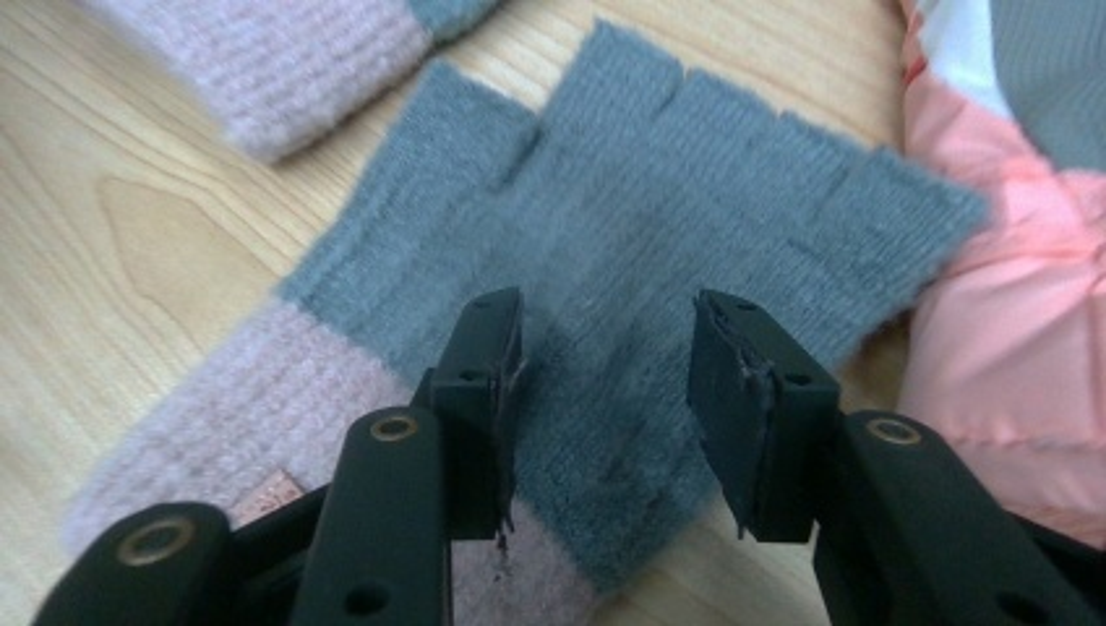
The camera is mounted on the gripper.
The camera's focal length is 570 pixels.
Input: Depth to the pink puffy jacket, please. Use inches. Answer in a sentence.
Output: The pink puffy jacket sits 3.5 inches from the camera.
